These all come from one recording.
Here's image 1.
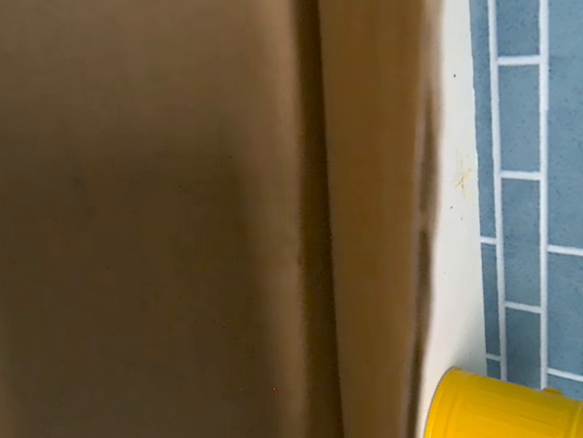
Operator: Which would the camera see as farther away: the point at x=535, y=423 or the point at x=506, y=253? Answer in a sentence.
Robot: It's the point at x=506, y=253.
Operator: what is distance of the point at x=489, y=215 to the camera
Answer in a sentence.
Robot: I'd estimate 49.6 centimetres.
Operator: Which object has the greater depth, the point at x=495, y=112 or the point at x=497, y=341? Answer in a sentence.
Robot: The point at x=497, y=341, it's more distant.
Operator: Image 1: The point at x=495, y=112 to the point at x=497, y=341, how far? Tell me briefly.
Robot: Straight line: 22.4 centimetres.
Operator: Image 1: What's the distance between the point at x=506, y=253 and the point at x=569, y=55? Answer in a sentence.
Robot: They're about 17.7 centimetres apart.
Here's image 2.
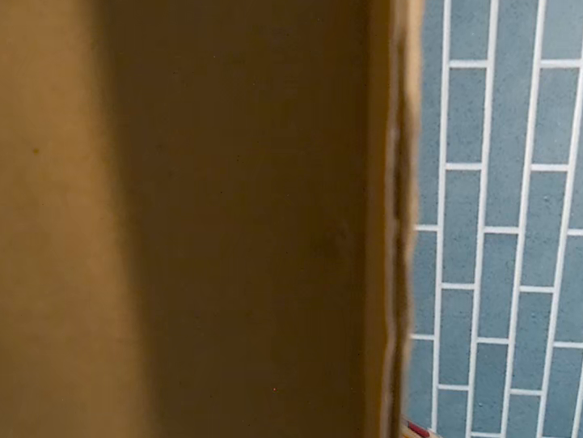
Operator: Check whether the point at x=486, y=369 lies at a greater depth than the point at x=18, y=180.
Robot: yes
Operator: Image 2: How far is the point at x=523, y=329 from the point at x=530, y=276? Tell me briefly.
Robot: Around 6.2 centimetres, point to point.
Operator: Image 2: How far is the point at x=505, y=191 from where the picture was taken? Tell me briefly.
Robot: Close to 52.4 centimetres.
